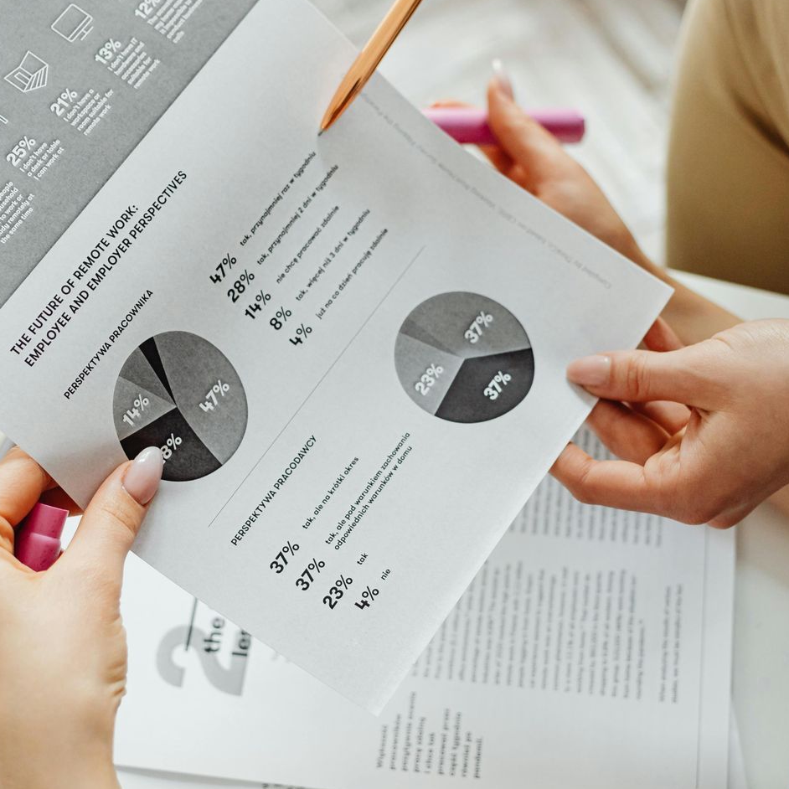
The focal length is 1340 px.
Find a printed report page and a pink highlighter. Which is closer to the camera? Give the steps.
Printed report page: pixel (486, 684), depth ≈ 54.9 cm
Pink highlighter: pixel (482, 130), depth ≈ 60.9 cm
Depths: 54.9 < 60.9
Closer: printed report page
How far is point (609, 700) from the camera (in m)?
0.549
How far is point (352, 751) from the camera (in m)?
0.533
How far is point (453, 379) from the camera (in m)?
0.500
